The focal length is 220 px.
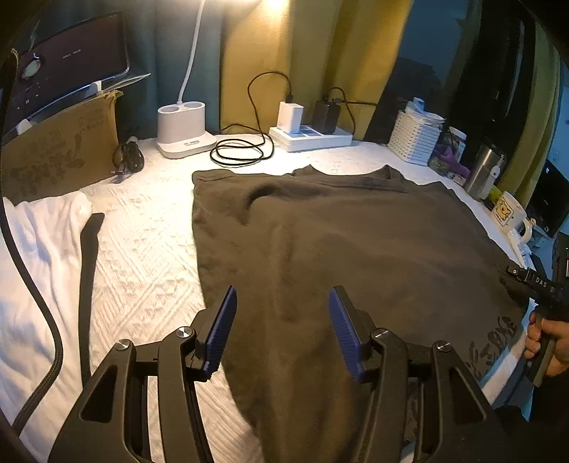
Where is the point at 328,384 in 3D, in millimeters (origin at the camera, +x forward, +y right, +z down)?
(111, 28, 92)

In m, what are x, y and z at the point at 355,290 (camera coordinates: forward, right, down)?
(0.186, 0.066, 0.051)

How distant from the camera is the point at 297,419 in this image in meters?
0.094

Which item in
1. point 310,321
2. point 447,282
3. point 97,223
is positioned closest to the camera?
point 310,321

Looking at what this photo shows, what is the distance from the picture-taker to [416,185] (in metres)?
0.363

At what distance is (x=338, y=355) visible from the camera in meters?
0.127

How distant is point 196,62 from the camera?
10.35 inches

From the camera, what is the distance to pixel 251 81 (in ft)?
1.063

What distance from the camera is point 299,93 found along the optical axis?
0.376 metres

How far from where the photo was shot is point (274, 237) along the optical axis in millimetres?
204

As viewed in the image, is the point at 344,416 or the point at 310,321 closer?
the point at 344,416

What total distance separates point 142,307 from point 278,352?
0.116m

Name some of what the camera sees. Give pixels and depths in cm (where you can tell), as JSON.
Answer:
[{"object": "coiled black cable", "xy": [242, 153]}, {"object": "white basket", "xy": [414, 139], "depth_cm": 42.2}, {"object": "dark brown T-shirt", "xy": [349, 242], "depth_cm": 23.2}, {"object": "white textured bedspread", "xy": [142, 256], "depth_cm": 17.9}]

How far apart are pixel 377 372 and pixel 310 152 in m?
0.396

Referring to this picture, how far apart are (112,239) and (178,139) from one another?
22.7cm

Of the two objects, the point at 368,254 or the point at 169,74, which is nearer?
the point at 368,254

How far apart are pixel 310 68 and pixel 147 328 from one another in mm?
482

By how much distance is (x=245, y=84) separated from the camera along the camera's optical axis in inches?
13.05
